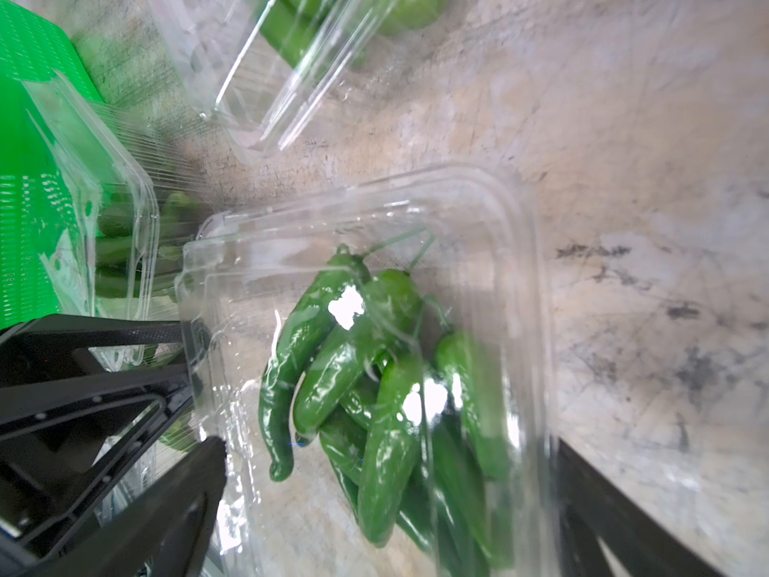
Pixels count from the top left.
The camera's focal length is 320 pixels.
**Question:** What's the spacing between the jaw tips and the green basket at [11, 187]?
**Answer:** 14.2 inches

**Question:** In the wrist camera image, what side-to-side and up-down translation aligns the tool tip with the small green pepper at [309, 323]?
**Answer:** 1.2 inches to the left; 0.6 inches up

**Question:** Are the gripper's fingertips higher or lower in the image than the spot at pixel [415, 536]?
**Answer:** higher

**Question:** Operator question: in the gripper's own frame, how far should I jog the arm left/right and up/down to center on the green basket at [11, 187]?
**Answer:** 11.8 inches to the left; 1.2 inches up

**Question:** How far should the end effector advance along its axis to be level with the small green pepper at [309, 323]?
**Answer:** 1.8 inches

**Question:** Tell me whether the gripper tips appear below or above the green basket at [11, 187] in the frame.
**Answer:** below

